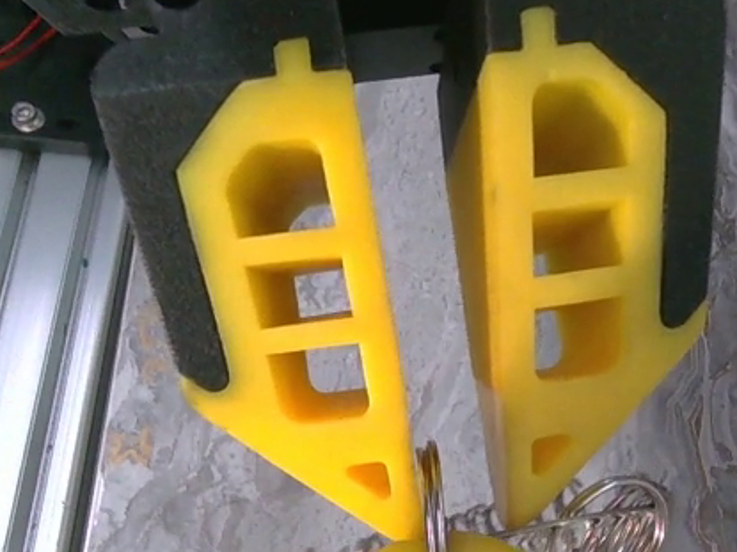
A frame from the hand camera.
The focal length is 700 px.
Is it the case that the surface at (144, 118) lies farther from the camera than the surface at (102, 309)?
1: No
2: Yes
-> 1
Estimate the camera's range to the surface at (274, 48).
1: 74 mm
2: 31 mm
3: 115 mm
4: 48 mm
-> 1
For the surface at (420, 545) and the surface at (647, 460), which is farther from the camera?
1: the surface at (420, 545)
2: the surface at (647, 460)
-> 2
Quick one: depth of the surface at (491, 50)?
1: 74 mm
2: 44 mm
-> 1
